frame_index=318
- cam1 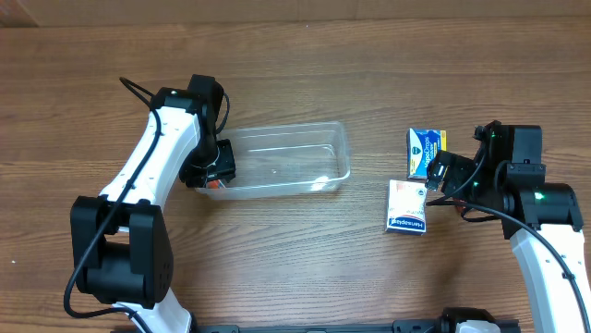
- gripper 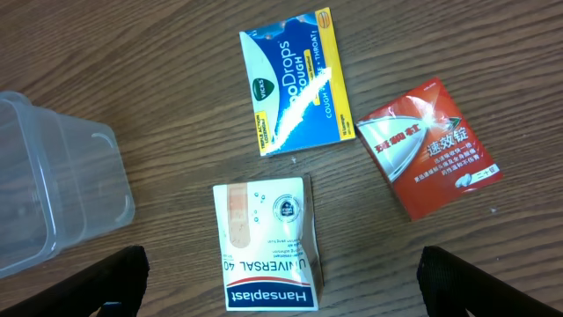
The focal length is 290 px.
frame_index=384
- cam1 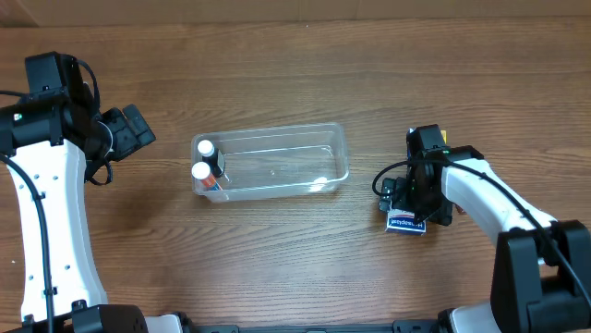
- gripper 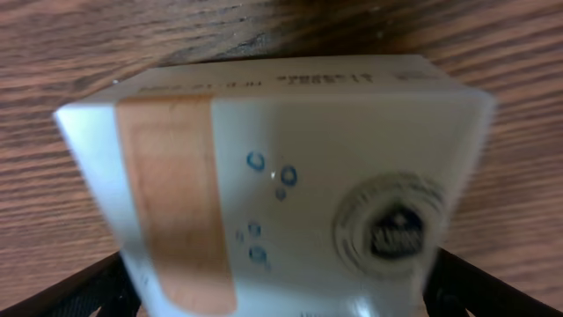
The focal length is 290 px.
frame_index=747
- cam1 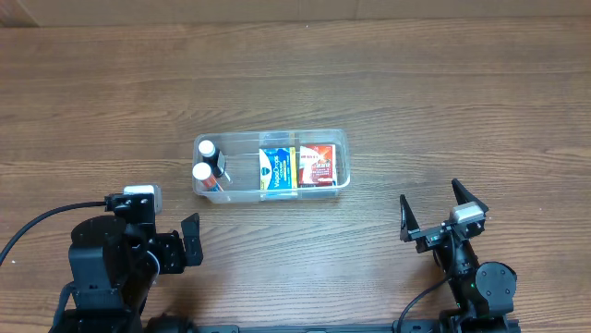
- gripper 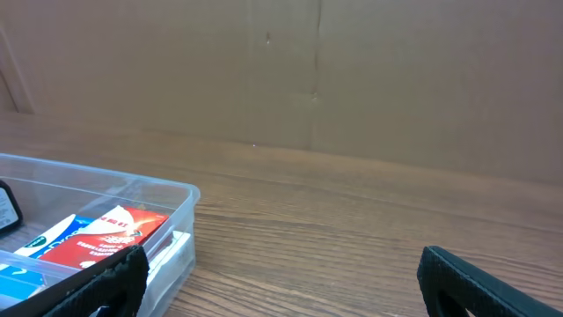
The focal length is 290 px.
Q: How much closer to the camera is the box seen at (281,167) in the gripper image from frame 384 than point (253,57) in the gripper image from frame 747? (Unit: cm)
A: 54.1cm
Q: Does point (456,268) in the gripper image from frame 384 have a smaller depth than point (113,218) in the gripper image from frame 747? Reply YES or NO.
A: YES
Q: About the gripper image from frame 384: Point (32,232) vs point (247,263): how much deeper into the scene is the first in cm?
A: 5.8cm
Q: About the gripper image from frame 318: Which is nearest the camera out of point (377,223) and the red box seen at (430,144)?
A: the red box seen at (430,144)
